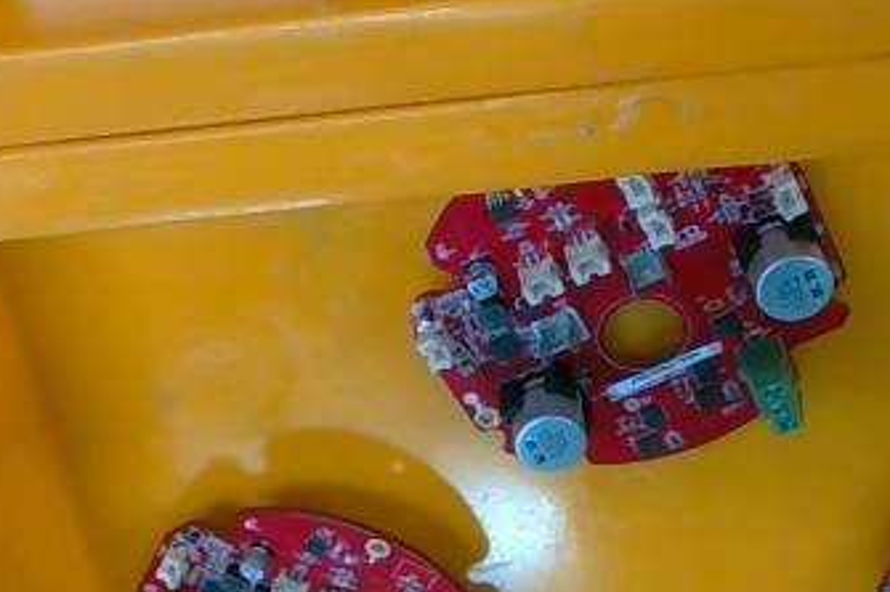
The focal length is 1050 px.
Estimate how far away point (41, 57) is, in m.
0.16
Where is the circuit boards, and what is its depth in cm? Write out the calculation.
Position in the image: (630, 317)
Endpoints: (415, 341), (836, 299)
Size in the image = sqrt((836 - 415)**2 + (341 - 299)**2) = 423 px
Real size ~ 8.9 cm
Distance from the camera = focal length * real size / size in the image = 1050 * 8.9 / 423 = 22.1 cm
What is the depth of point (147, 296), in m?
0.24
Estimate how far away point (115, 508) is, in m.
0.27
